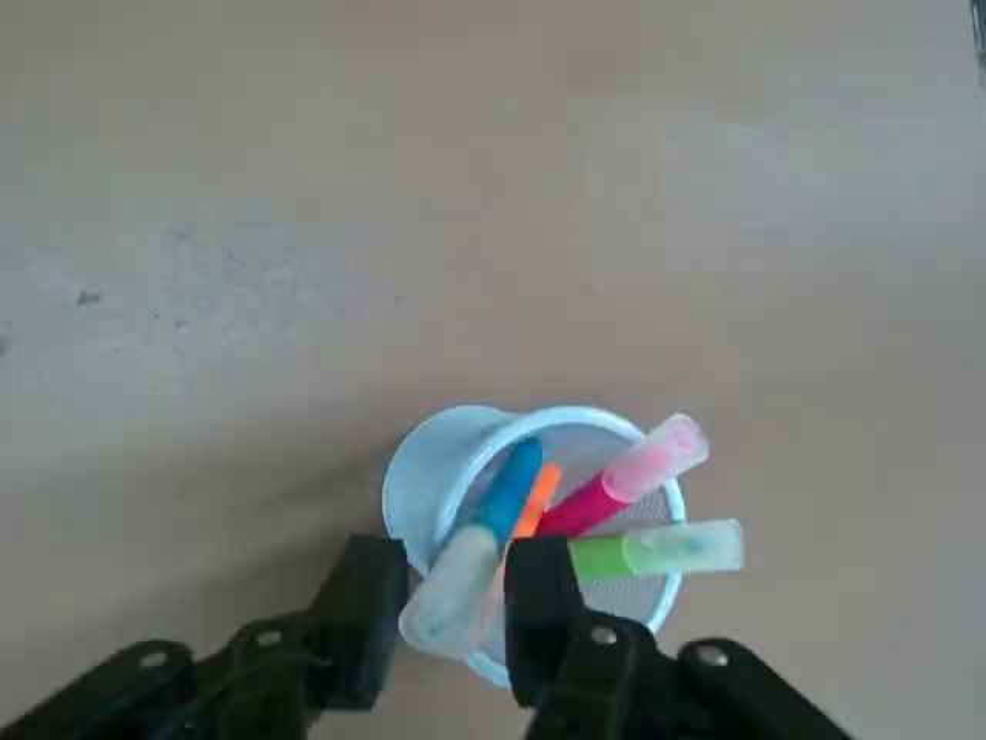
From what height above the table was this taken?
About 25.9 cm.
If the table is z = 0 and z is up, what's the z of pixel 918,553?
About 0.0 cm.
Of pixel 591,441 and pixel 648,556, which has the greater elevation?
Pixel 648,556.
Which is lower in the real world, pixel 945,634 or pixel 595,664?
Pixel 945,634.
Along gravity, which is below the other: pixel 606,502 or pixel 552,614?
Pixel 606,502.
